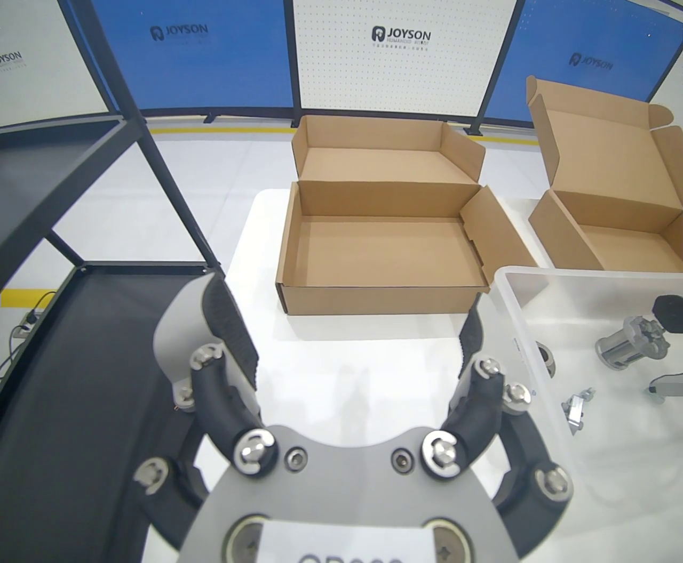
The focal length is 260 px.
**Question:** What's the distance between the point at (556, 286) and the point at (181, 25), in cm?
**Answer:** Roughly 214.6 cm.

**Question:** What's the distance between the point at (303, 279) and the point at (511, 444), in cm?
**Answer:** Roughly 31.3 cm.

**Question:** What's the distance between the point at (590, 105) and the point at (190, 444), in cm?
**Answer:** Roughly 80.2 cm.

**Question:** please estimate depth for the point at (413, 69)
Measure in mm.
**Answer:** Roughly 1574 mm.

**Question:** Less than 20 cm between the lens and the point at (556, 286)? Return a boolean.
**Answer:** False

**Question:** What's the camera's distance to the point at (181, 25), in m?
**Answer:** Roughly 1.326 m.

